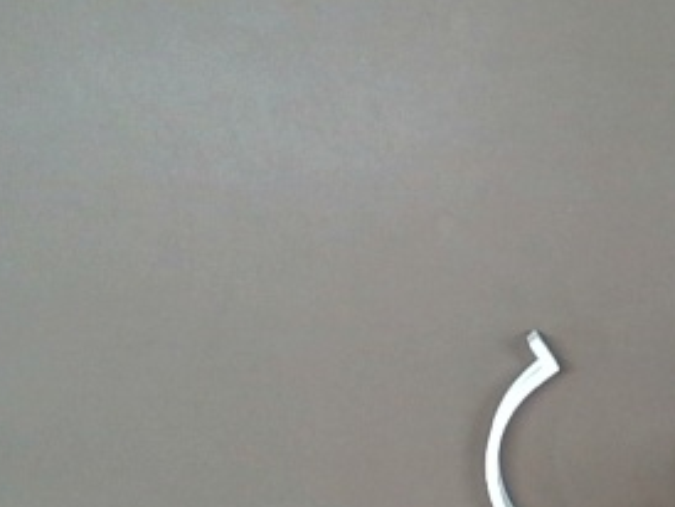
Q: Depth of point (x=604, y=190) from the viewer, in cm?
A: 60.5 centimetres
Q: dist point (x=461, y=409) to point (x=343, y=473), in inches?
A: 3.7 inches
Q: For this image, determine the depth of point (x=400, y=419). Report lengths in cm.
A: 64.4 centimetres
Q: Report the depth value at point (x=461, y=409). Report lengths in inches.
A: 25.0 inches
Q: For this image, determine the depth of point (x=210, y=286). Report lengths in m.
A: 0.669 metres
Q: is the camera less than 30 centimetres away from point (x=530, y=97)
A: No
